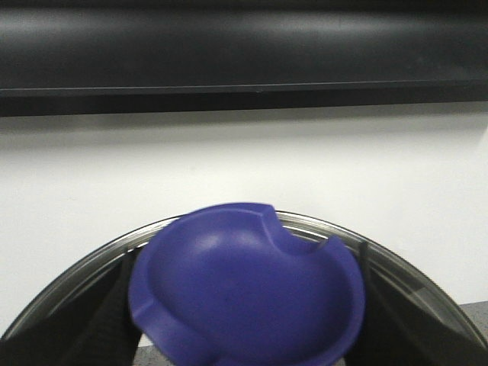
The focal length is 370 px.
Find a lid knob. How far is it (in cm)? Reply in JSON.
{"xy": [244, 293], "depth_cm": 10.3}
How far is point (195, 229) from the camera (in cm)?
11.5
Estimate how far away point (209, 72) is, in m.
0.330
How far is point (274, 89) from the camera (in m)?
0.331
